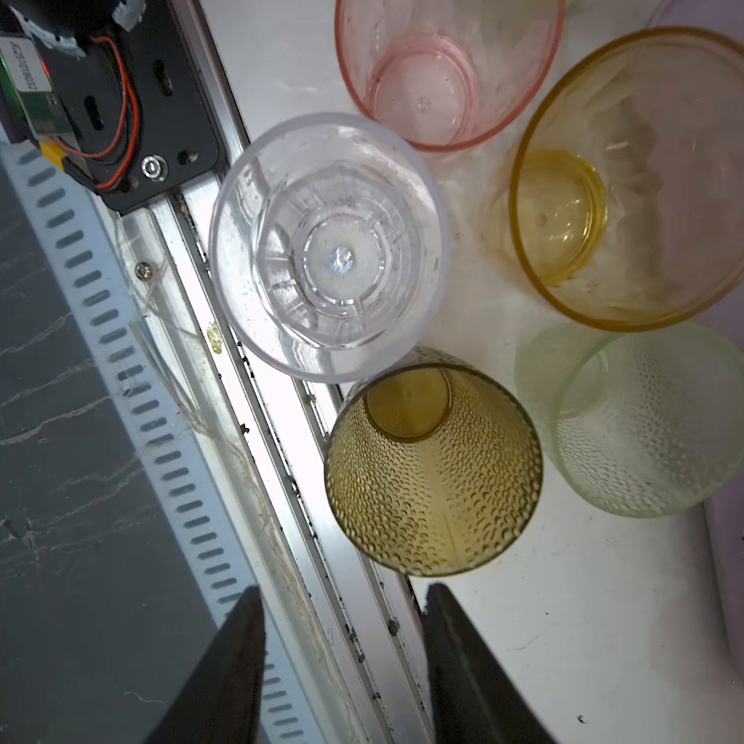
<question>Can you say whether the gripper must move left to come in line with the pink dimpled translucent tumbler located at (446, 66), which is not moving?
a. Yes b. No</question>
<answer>b</answer>
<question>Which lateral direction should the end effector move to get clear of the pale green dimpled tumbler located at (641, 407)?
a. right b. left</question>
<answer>b</answer>
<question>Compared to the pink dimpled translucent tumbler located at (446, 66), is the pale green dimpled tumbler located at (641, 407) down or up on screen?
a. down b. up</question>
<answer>a</answer>
